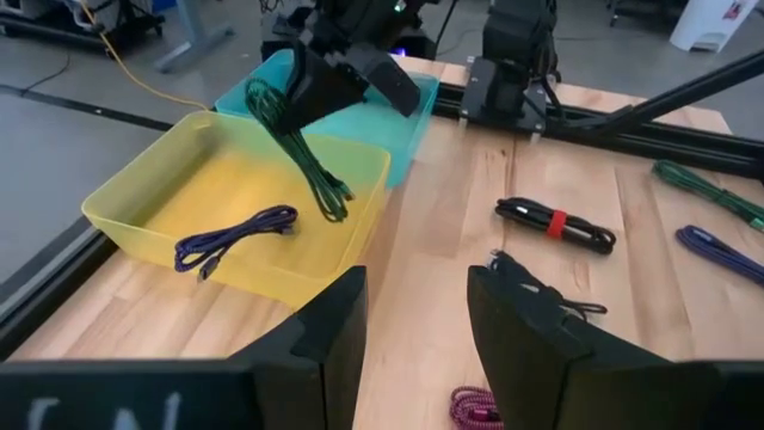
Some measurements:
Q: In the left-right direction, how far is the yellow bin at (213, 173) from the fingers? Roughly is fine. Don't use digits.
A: two hundred twenty-eight millimetres left
